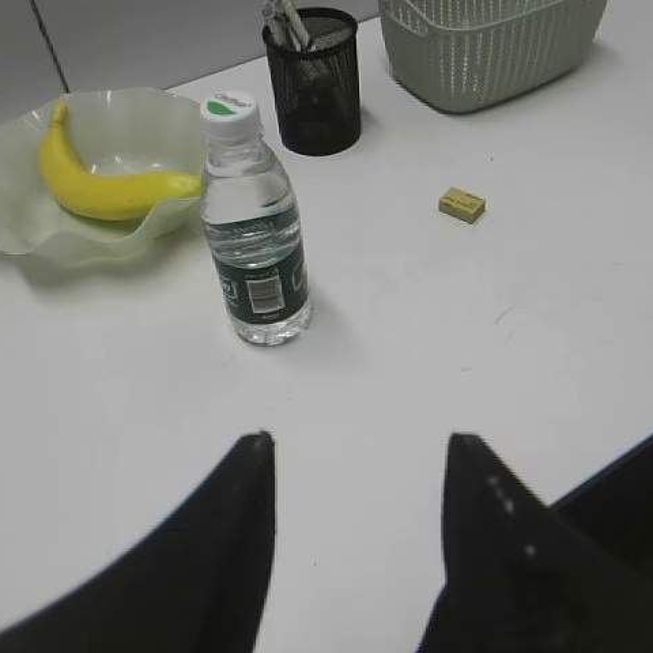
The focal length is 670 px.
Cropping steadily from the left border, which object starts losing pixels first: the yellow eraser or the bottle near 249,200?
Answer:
the bottle
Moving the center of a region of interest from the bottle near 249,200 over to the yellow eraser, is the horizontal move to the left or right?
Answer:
right
